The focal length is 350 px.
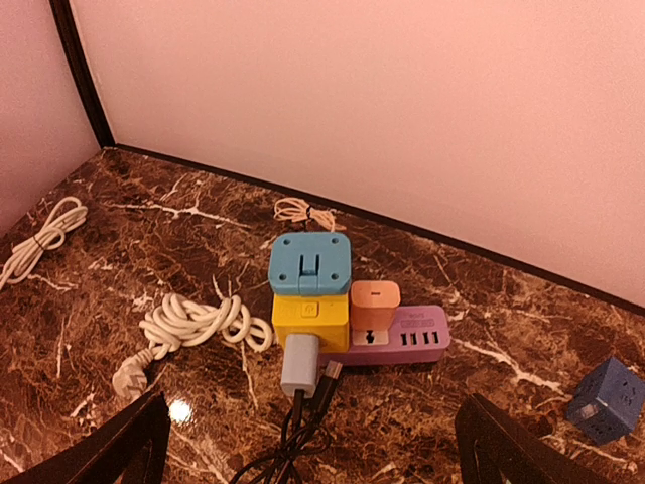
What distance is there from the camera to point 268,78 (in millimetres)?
421

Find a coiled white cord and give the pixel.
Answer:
(197, 323)

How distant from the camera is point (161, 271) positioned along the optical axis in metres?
0.408

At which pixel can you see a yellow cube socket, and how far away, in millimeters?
(309, 321), 258 millimeters

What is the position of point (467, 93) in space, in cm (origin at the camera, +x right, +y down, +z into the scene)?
(16.5, -16.0, 32.1)

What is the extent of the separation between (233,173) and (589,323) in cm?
58.0

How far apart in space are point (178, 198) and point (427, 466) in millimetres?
482

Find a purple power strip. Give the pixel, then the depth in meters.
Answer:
[408, 341], 0.305 meters

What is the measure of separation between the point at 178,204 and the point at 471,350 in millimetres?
441

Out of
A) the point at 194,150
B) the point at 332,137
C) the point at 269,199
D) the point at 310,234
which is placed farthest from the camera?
the point at 194,150

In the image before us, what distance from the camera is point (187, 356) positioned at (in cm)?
33.1

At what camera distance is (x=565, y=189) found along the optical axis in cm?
32.9

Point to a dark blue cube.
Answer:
(605, 398)

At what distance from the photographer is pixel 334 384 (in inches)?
9.35

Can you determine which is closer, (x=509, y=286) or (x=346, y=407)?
(x=346, y=407)

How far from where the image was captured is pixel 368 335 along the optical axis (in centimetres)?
31.4

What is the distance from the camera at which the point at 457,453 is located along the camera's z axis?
25.5 cm

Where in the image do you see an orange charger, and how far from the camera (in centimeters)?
[374, 303], 28.7 centimeters

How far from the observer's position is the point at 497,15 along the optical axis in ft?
0.820

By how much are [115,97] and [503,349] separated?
2.569 ft

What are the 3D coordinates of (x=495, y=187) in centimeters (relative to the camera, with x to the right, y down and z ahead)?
(22.2, -6.8, 37.8)

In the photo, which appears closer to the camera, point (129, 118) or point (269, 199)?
point (269, 199)

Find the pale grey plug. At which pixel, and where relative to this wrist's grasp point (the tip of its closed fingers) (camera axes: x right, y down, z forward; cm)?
(300,364), offset (-1.0, 3.9, 15.6)
